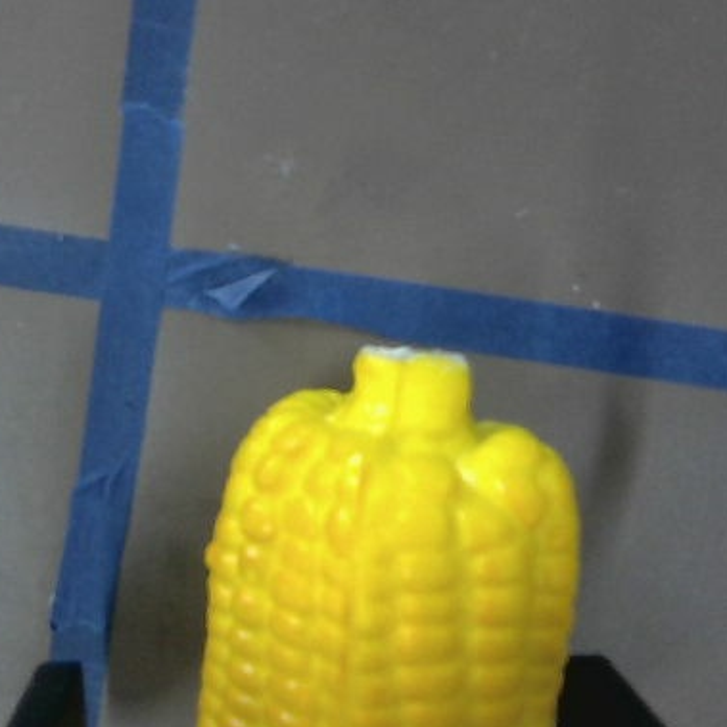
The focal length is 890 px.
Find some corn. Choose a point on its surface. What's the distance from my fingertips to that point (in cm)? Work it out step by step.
Where the fingertips would meet: pixel (317, 690), depth: about 16.0 cm
Corn: pixel (394, 562), depth: about 10.6 cm
Ahead = object depth - fingertip depth = 10.6 - 16.0 = -5.4 cm
Right of the fingertips: about 0.5 cm
Down from the fingertips: about -3.5 cm
Total distance = sqrt(ahead^2 + right^2 + down^2) = sqrt((-5.4)^2 + 0.5^2 + (-3.5)^2) = 6.5 cm
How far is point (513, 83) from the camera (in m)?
0.14
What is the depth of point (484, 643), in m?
0.11
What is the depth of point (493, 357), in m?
0.15
